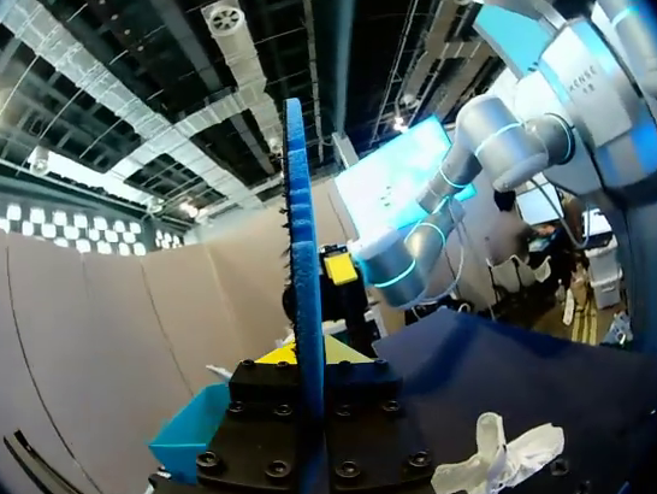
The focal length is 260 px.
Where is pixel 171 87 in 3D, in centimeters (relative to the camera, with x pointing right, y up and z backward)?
(-298.5, 304.2, -346.7)

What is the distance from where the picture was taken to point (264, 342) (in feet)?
8.314

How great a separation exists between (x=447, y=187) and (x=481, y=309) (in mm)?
1967

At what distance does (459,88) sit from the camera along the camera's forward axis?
546.1cm

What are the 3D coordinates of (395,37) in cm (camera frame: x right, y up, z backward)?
(157.2, 467.3, -415.6)

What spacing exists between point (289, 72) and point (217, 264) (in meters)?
4.418

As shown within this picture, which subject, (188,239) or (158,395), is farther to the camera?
(188,239)

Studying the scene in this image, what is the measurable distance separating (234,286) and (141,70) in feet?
14.182

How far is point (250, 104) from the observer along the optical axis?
4400 mm

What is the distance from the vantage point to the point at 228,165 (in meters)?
6.090

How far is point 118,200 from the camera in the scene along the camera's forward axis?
190.81 inches

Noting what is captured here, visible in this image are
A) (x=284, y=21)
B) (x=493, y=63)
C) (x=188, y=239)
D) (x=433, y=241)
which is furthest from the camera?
(x=188, y=239)

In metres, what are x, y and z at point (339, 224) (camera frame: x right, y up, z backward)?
(0.110, 0.212, -2.427)

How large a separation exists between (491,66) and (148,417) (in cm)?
925.5

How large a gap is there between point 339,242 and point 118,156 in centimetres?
509.3

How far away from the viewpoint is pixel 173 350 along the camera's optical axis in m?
2.011

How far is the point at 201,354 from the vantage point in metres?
2.211

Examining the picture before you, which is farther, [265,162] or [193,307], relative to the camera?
[265,162]

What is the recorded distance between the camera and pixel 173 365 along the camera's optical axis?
190.4 centimetres

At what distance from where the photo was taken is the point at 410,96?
6031 mm

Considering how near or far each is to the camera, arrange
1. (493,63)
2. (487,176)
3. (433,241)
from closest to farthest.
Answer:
(487,176)
(433,241)
(493,63)

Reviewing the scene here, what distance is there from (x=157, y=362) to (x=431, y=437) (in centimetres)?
227.9

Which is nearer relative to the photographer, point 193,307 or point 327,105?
point 193,307
